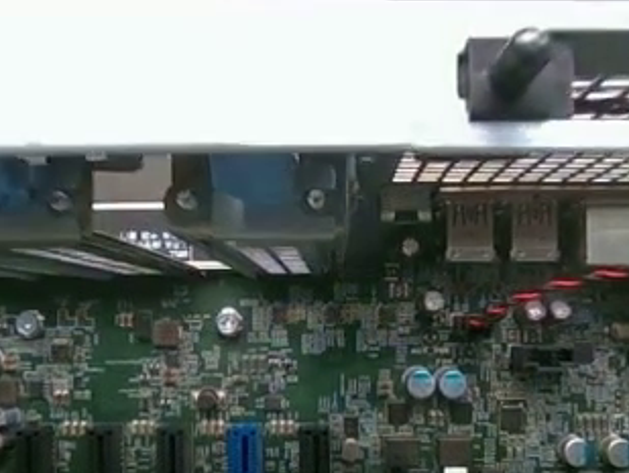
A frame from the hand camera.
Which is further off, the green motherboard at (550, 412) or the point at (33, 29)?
green motherboard at (550, 412)

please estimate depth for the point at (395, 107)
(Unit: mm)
89

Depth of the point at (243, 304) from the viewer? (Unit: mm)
237

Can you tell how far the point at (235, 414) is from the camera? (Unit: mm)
234

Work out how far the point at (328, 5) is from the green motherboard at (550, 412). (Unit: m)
0.175

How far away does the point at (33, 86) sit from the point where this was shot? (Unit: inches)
3.5

